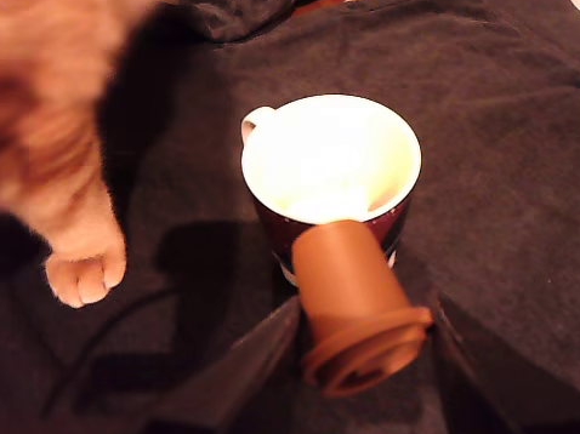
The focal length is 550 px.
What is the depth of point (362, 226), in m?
0.14
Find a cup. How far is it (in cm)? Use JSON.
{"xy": [328, 158], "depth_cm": 29.2}
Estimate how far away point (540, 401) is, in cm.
7.9
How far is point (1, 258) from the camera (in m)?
0.30
